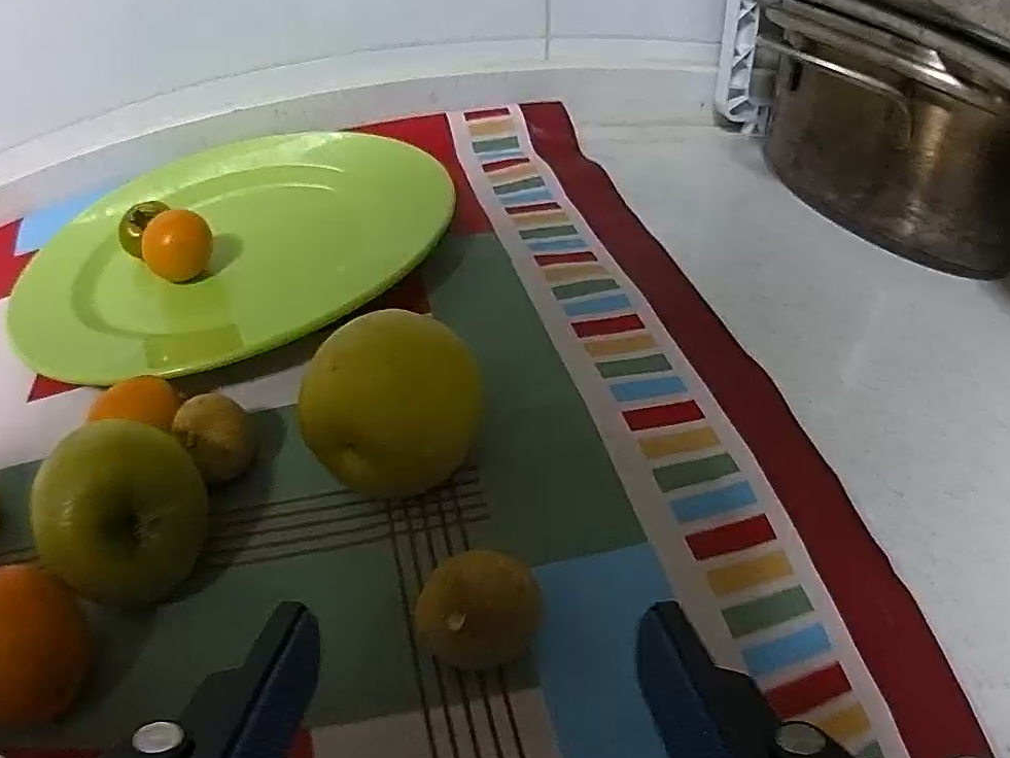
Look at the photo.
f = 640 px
How much is the width of the small brownish-yellow fruit seen at x=480, y=609, in m? Round it. Tell me briefly.
Answer:
Maybe 0.03 meters.
Need to know the nearer one: the dish rack seen at x=753, y=22 or the steel pot seen at x=912, y=186. Answer in a sentence.
Answer:
The steel pot is closer.
distance from camera to the small brownish-yellow fruit seen at x=480, y=609, in m? Round it. Tell me briefly.
Answer:
Roughly 0.13 meters.
